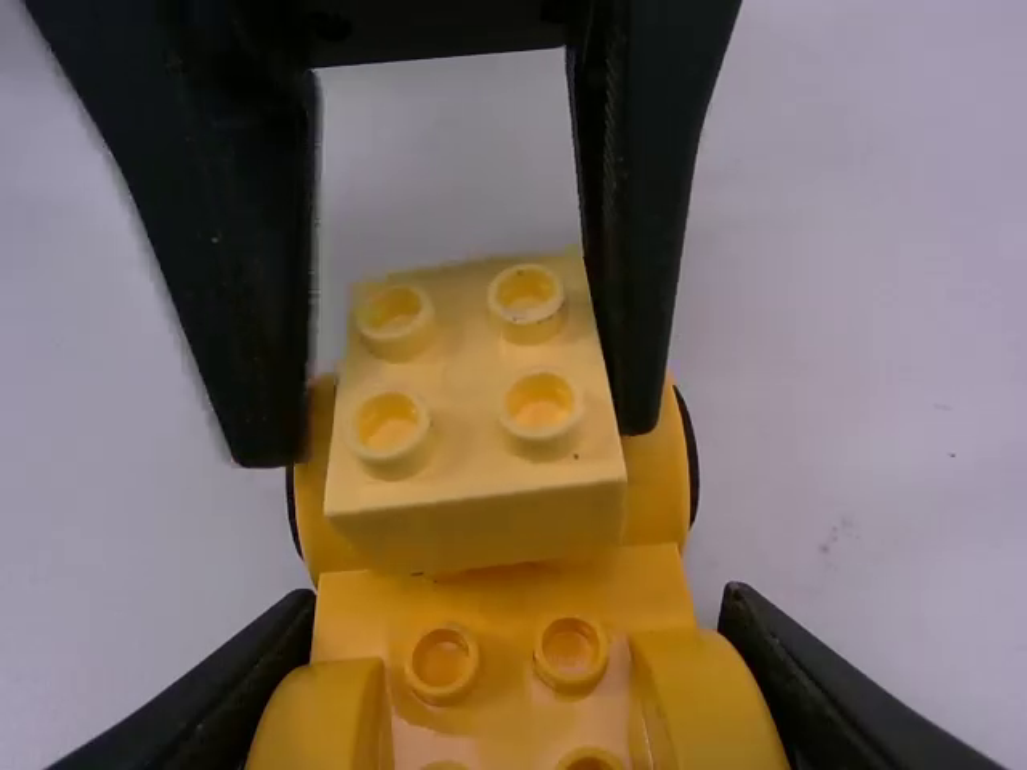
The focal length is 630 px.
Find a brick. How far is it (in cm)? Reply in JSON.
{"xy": [474, 403], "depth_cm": 7.4}
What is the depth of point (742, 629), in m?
0.08
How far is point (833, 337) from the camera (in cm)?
13.8
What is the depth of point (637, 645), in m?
0.08
